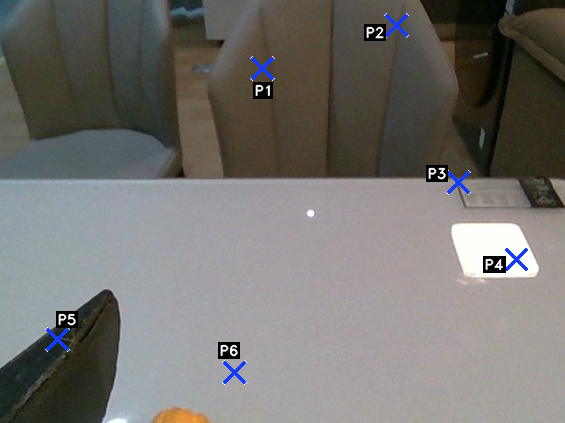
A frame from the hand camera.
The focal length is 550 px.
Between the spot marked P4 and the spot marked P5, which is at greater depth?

The spot marked P4.

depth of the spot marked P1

About 99.3 centimeters.

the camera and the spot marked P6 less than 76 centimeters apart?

Yes.

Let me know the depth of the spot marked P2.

About 97.3 centimeters.

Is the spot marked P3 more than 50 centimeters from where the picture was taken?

Yes.

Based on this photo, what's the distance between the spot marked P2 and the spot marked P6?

About 70.7 centimeters.

